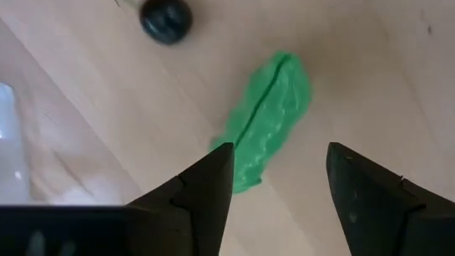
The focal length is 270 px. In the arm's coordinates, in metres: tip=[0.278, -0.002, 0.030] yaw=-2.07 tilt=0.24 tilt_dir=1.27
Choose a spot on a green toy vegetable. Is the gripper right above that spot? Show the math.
Green toy vegetable: pixel (265, 115)
Going straight down, the gripper lands at: (289, 131)
Error right in the image ≈ -0.011 m
Error up in the image ≈ 0.009 m
Image right, in the arm's axes = (cos(yaw), sin(yaw)) = (cos(-2.07), sin(-2.07)) = (-0.479, -0.878)
Image up, in the arm's axes = (-sin(yaw), cos(yaw)) = (0.878, -0.479)
Move = error right · image right + error up · image up = -0.011 · (-0.479, -0.878) + 0.009 · (0.878, -0.479) = (0.013, 0.005) m
New position = tip + move = (0.278, -0.002) + (0.013, 0.005) = (0.291, 0.003) m
Distance to move = √(0.013² + 0.005²) = 0.014 m
Lined up (within 0.02 m)? 0.014 < 0.02, so yes
